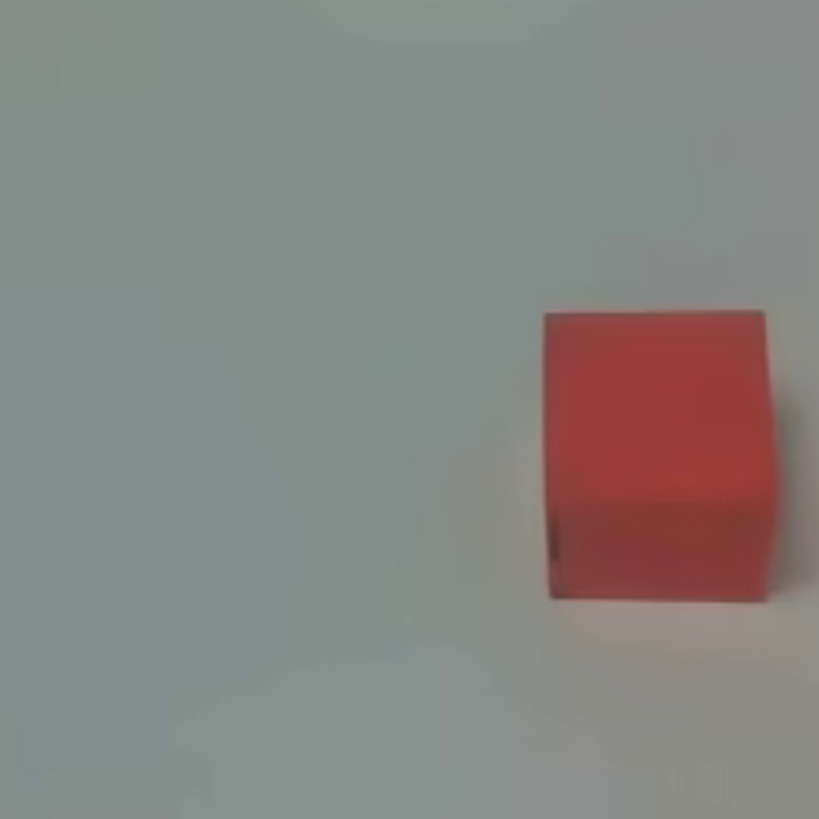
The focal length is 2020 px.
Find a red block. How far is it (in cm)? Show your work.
Position in the image: (657, 397)
Endpoints: (660, 314), (660, 597)
Apparent size = 597 - 314 = 283 px
Physical size ≈ 5.1 cm
Distance from the camera = focal length · physical size / apparent size = 2020 · 5.1 / 283 = 36.4 cm
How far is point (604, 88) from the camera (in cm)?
45.1
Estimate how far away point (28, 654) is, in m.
0.384
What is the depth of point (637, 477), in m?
0.350
